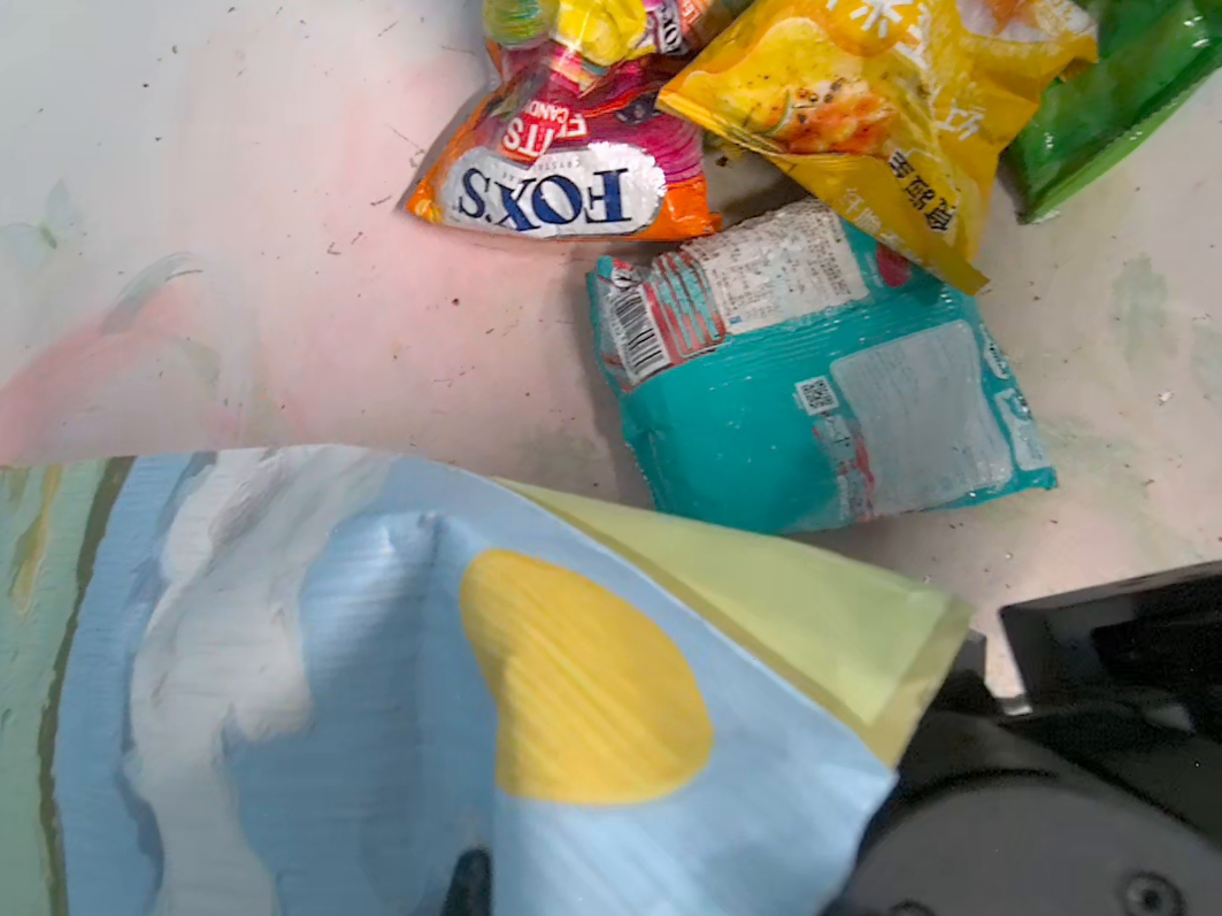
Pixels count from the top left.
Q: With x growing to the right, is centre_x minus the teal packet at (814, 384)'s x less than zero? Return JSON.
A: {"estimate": "yes"}
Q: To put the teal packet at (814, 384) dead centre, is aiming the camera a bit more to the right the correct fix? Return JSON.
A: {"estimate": "yes"}
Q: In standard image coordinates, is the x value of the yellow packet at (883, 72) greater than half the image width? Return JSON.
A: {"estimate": "yes"}
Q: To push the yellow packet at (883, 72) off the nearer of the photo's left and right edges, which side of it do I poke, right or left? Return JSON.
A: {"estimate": "left"}
